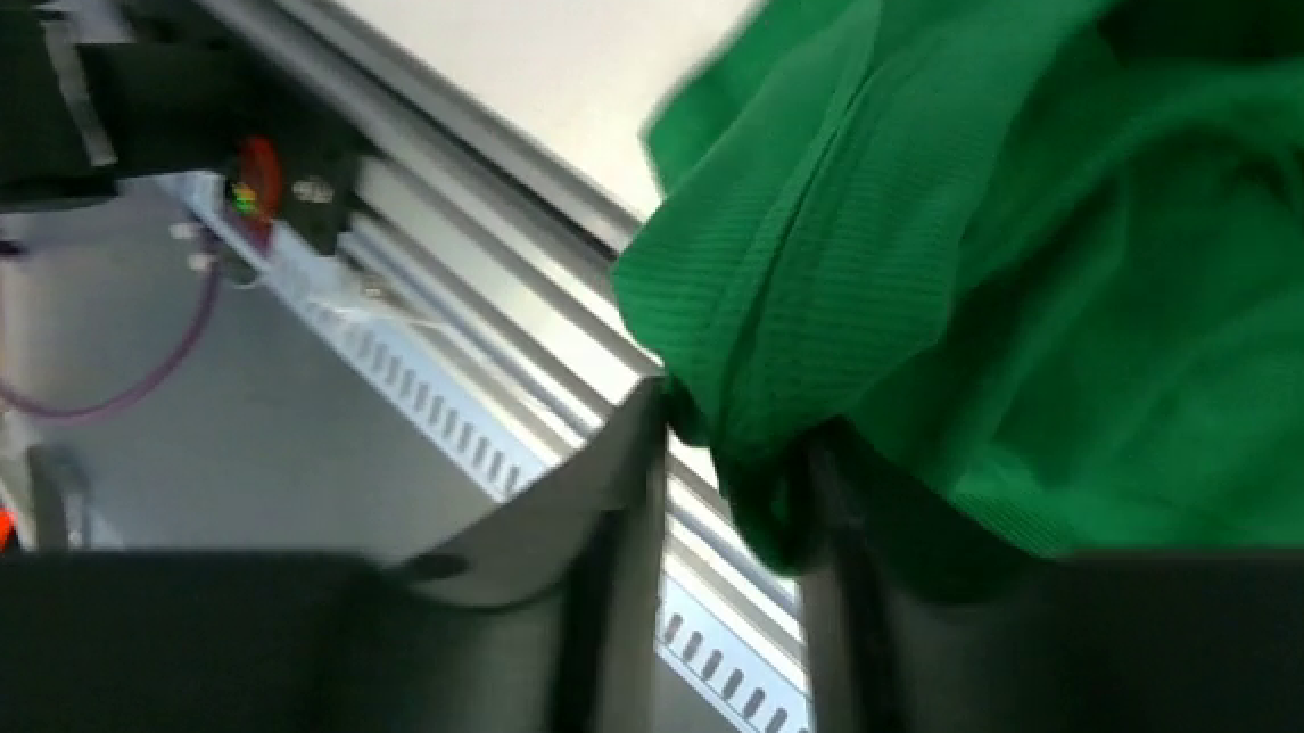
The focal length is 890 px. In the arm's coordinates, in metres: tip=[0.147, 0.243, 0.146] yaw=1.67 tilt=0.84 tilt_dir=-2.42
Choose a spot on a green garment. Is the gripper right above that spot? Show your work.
Green garment: pixel (1059, 185)
Where the gripper would land: (990, 264)
Offset right in the picture: about 0.039 m
Offset up in the picture: about 0.033 m
Picture right, in the arm's axes = (cos(yaw), sin(yaw)) = (cos(1.67), sin(1.67)) = (-0.099, 0.995)
Picture up, in the arm's axes = (-sin(yaw), cos(yaw)) = (-0.995, -0.099)
Move = offset right * picture right + offset up * picture up = 0.039 * (-0.099, 0.995) + 0.033 * (-0.995, -0.099) = (-0.037, 0.036) m
New position = tip + move = (0.147, 0.243) + (-0.037, 0.036) = (0.110, 0.279) m
Length of the move = sqrt((-0.037)^2 + 0.036^2) = 0.052 m
Lined up (within 0.02 m)? 0.052 >= 0.02, so no
